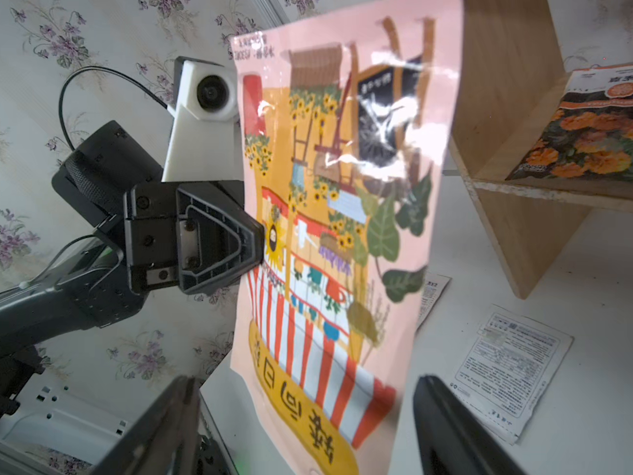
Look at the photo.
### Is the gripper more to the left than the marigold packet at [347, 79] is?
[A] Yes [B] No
[A] Yes

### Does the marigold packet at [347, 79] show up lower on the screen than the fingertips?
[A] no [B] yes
[A] no

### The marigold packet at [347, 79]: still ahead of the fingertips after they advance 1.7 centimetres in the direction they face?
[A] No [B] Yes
[B] Yes

